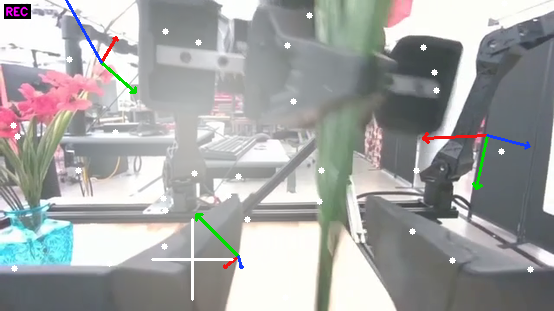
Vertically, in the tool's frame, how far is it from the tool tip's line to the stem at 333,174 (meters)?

Up 0.013 meters.

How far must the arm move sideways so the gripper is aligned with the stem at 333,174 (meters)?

Right 0.011 meters.

